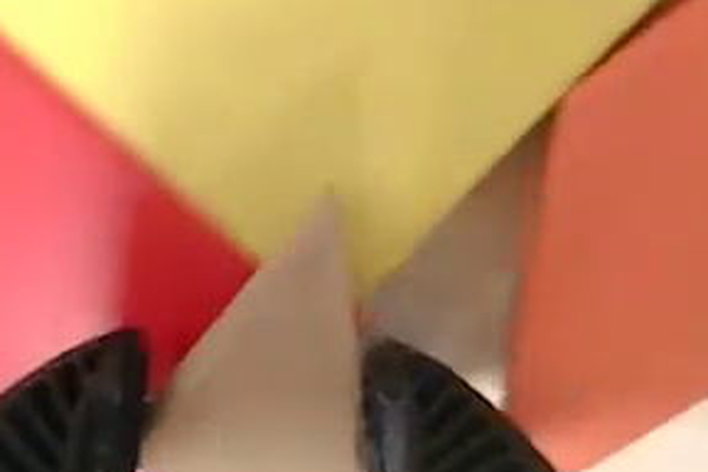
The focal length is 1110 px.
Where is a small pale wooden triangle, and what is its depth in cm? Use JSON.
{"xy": [251, 441], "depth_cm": 11.9}
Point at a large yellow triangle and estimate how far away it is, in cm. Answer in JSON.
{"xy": [301, 20], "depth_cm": 11.8}
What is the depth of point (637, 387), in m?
0.12
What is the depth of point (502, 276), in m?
0.13
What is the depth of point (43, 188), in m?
0.13
